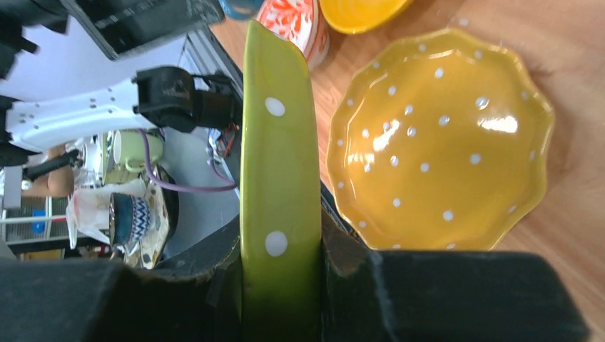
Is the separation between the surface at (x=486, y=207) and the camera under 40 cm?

yes

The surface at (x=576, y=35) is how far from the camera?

The depth is 20.0 cm.

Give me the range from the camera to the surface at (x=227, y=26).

It's 57.1 cm away.

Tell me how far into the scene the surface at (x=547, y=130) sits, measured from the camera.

It's about 19.2 cm away.

